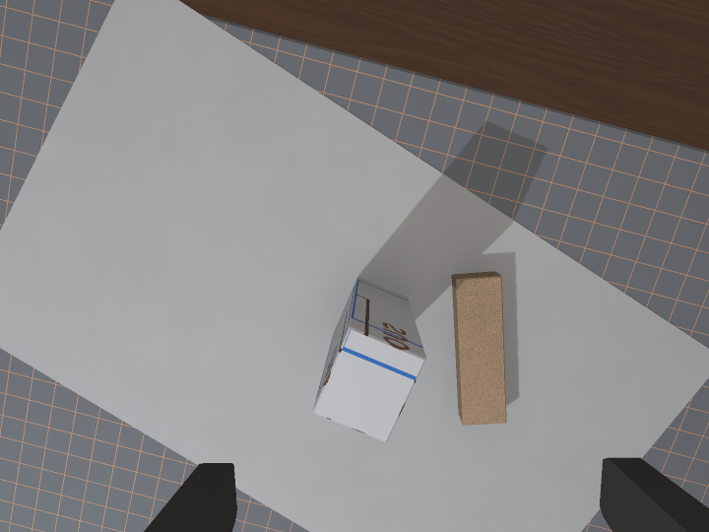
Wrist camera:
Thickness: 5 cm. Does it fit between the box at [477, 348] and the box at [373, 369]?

no

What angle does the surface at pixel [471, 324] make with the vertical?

90 deg

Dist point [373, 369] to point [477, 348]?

12 cm

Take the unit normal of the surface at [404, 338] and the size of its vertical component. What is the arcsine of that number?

0 deg

